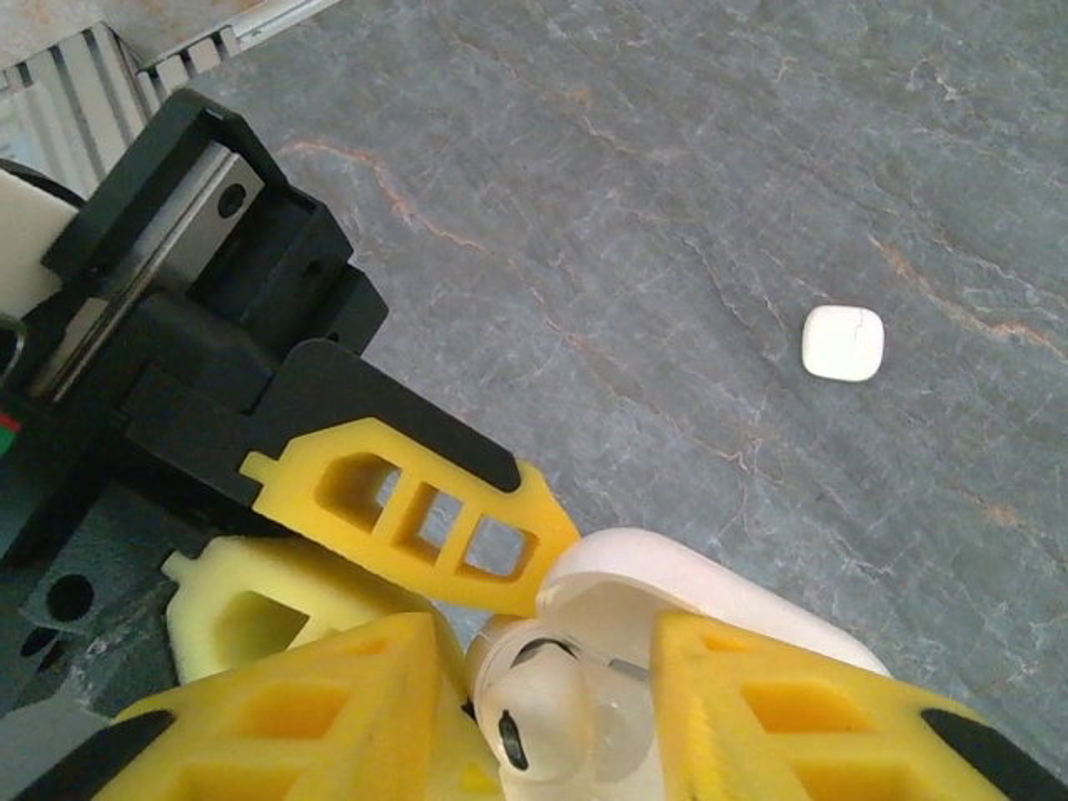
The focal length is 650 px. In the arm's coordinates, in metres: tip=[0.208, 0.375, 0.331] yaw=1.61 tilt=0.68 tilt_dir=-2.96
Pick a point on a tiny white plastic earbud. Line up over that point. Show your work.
Tiny white plastic earbud: pixel (534, 710)
Going straight down, the gripper lands at: (547, 635)
Offset right in the picture: about -0.001 m
Offset up in the picture: about -0.010 m
Picture right, in the arm's axes = (cos(yaw), sin(yaw)) = (cos(1.61), sin(1.61)) = (-0.039, 0.999)
Picture up, in the arm's axes = (-sin(yaw), cos(yaw)) = (-0.999, -0.039)
Move = offset right * picture right + offset up * picture up = -0.001 * (-0.039, 0.999) + (-0.010) * (-0.999, -0.039) = (0.010, -0.001) m
Goal = tip + move = (0.208, 0.375) + (0.010, -0.001) = (0.218, 0.374) m
Length of the move = sqrt(0.010^2 + (-0.001)^2) = 0.010 m
Already lined up (within 0.02 m)? 0.010 < 0.02, so yes
